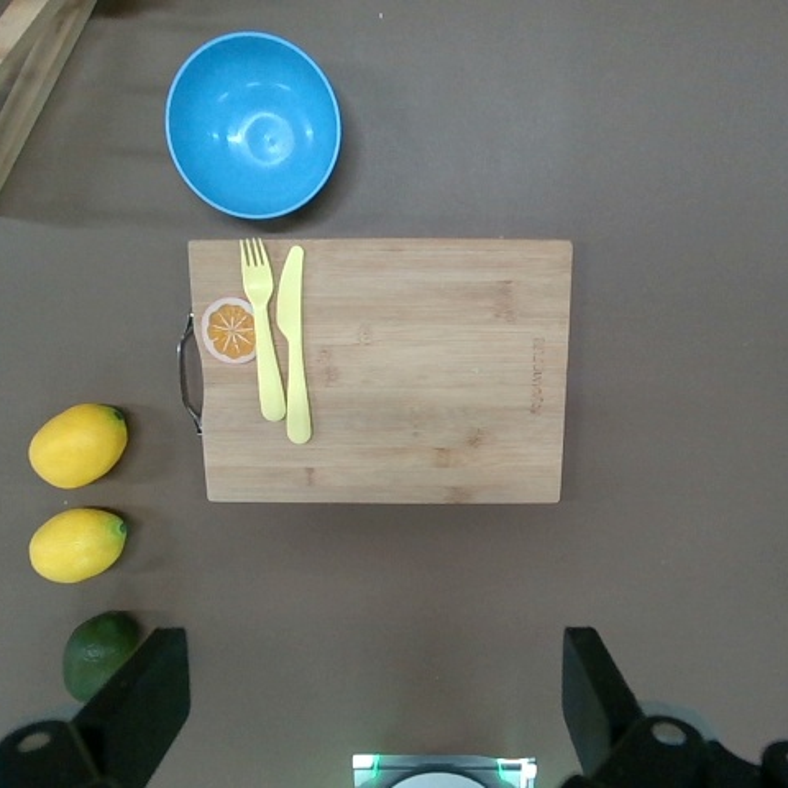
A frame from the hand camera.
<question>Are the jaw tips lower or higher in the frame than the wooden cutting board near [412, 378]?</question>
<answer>lower</answer>
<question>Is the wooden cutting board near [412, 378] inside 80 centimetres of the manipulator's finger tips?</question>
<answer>yes</answer>
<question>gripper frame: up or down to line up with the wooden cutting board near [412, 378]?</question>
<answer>up</answer>
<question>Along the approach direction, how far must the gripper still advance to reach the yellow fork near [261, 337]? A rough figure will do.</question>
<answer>15 inches</answer>
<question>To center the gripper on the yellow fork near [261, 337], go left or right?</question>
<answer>left</answer>
